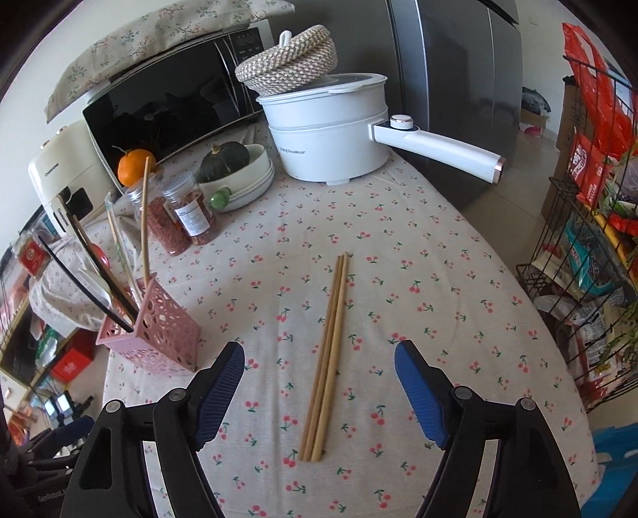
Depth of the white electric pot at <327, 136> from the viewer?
Maybe 33.1 centimeters.
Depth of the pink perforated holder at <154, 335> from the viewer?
Maybe 19.3 centimeters.
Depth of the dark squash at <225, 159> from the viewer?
Maybe 37.4 centimeters.
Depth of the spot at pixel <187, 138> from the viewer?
Maybe 44.4 centimeters.
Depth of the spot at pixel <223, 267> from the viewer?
Maybe 33.8 centimeters.
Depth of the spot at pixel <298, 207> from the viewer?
Maybe 39.4 centimeters.
